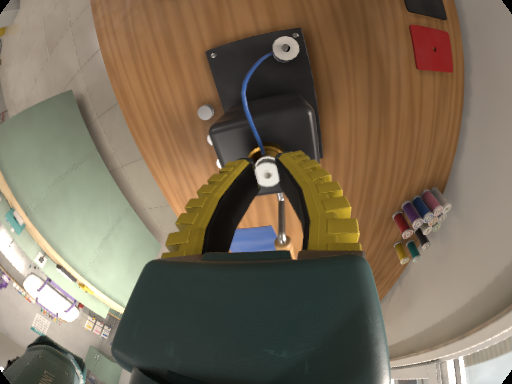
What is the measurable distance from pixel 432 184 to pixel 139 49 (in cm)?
56.8

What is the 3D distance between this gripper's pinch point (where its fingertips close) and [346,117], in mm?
169

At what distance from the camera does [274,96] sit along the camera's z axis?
0.648ft

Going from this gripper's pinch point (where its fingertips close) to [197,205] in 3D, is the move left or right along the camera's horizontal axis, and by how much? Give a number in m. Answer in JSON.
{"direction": "left", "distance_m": 0.040}

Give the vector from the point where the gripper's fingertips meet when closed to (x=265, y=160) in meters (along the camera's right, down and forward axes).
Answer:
(-0.001, -0.010, -0.001)

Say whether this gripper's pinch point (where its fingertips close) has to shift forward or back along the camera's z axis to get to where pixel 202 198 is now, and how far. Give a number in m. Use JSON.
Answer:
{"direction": "back", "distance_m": 0.036}

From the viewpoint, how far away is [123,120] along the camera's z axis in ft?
3.311

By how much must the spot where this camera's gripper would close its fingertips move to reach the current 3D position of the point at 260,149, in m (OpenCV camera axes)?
(-0.005, -0.018, -0.003)

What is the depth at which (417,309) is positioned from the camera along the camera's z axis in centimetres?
35.3

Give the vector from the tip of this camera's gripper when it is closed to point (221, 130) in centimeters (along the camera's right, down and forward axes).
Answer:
(-3.6, -3.6, 0.5)

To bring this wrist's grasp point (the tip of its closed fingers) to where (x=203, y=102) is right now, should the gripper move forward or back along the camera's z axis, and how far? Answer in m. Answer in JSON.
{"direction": "forward", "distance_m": 0.092}

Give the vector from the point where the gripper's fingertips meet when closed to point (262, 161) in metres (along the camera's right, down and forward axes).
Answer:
(-0.004, -0.009, -0.002)

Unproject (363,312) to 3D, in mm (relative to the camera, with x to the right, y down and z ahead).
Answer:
(24, 27, 32)

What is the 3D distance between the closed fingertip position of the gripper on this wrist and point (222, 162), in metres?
0.046

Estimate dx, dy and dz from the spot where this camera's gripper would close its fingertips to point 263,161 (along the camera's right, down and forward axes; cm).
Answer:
(-0.3, -0.9, -0.2)

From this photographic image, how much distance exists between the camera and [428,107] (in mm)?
184

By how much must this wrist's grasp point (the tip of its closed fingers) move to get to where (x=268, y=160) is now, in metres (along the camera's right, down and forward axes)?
(0.001, -0.010, -0.002)

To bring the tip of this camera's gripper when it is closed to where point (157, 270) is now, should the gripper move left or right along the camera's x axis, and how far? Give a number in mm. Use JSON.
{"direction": "left", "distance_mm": 42}
